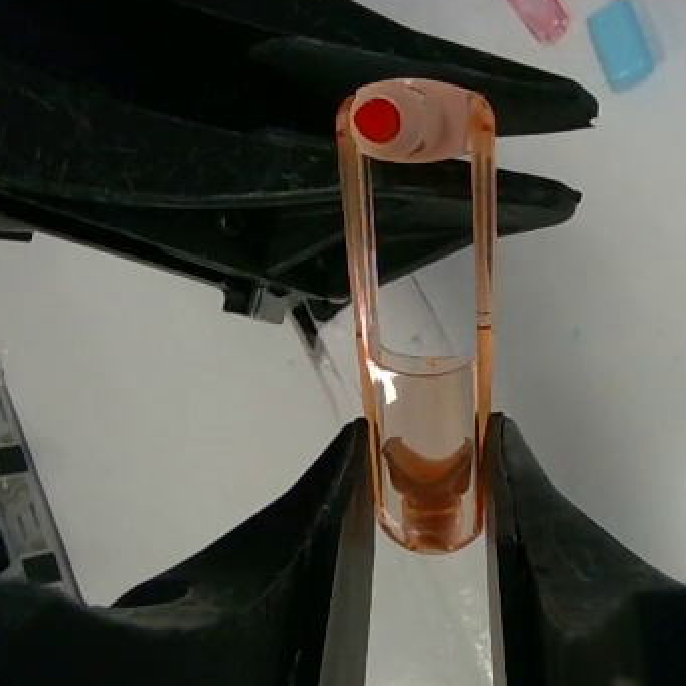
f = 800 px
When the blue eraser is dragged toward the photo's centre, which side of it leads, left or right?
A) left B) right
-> A
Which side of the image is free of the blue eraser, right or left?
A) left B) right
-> A
